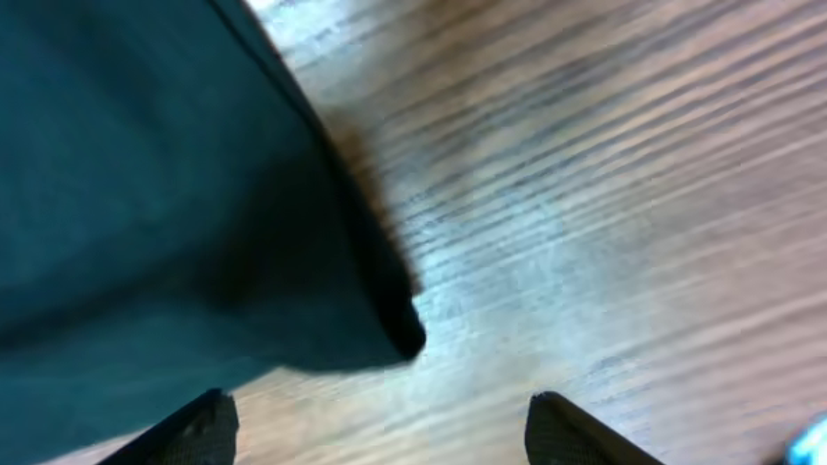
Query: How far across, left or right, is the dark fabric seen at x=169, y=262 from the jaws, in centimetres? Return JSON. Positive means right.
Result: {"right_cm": -6.4}
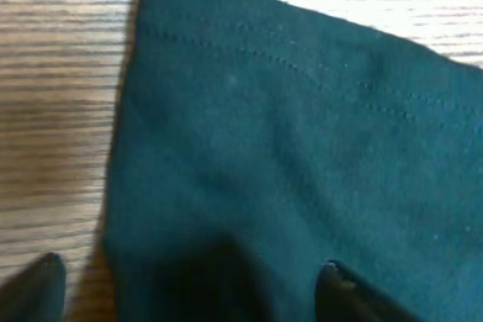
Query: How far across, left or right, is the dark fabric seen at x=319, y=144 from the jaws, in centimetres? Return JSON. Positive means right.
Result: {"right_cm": 4.3}
